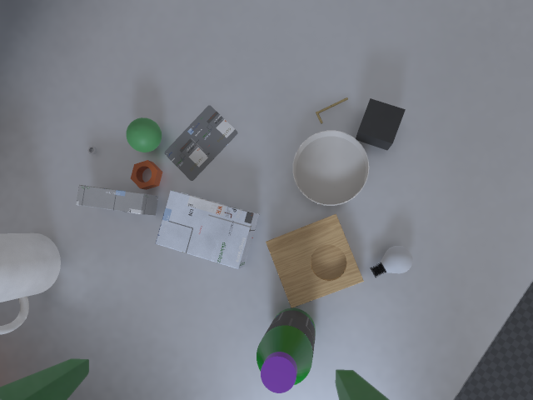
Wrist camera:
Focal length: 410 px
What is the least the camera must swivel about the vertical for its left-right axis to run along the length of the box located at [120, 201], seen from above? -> 8 deg
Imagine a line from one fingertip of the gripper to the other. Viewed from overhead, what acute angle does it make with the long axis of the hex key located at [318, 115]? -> 26 deg
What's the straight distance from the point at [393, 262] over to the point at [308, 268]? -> 93 mm
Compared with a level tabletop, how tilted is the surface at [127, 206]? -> 0 deg
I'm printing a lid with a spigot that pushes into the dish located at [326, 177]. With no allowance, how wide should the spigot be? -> 85 mm
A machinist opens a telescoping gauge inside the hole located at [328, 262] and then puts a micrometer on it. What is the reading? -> 40 mm
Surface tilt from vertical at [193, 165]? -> 90 deg
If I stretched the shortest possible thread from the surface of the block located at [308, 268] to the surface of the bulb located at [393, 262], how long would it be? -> 12 mm
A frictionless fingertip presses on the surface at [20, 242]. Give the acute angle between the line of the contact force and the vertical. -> 90 deg
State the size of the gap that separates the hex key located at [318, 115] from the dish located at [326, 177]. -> 17 mm
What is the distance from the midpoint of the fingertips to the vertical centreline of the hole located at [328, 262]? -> 42 mm
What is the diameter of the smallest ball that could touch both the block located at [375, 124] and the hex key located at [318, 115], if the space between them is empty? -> 25 mm
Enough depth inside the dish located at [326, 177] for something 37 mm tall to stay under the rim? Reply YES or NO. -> NO
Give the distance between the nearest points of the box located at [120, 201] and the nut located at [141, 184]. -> 6 mm
